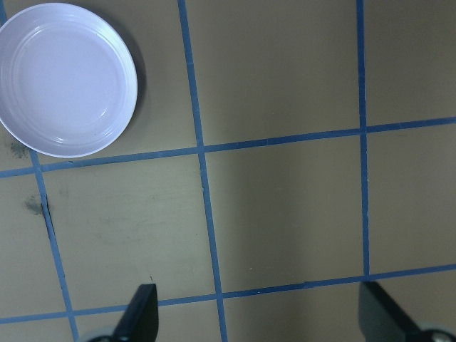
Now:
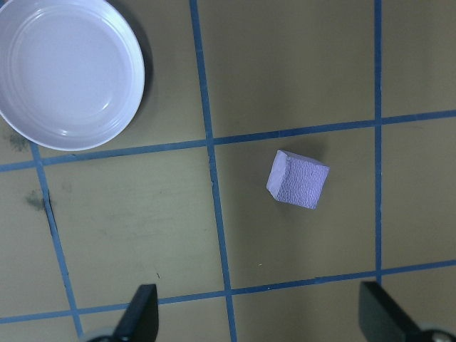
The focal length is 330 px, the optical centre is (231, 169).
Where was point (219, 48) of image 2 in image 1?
[209, 61]
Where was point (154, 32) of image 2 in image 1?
[147, 45]
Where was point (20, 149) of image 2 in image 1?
[20, 156]
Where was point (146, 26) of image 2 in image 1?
[139, 39]
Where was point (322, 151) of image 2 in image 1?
[309, 158]
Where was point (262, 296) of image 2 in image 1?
[252, 300]
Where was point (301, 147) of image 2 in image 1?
[288, 154]
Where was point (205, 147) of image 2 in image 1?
[196, 155]
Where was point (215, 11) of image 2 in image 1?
[205, 25]
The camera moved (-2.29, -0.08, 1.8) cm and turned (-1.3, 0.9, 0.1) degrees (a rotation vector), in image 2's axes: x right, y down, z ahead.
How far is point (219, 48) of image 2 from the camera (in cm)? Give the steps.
Match in image 1: (209, 61)
Lens distortion: small
With the camera's turn undone = (209, 61) rotated by (1.3, -0.9, -0.1) degrees = (203, 53)
Shift in x = 203 - 219 = -16 px
Pixels from centre = 203 - 231 = -28 px
Depth = (focal length * move right - pixels from centre * move ahead) / shift = (330 * (-2.29) - (-28) * 1.8) / (-16) = (-755.7 - (-50.4)) / (-16) = -705.3 / (-16) = 44.1 cm
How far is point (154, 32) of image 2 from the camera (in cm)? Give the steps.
Match in image 1: (147, 45)
Lens distortion: small
With the camera's turn undone = (147, 45) rotated by (1.3, -0.9, -0.1) degrees = (140, 36)
Shift in x = 140 - 154 = -14 px
Pixels from centre = 140 - 231 = -91 px
Depth = (focal length * move right - pixels from centre * move ahead) / shift = (330 * (-2.29) - (-91) * 1.8) / (-14) = (-755.7 - (-163.8)) / (-14) = -591.9 / (-14) = 42.3 cm
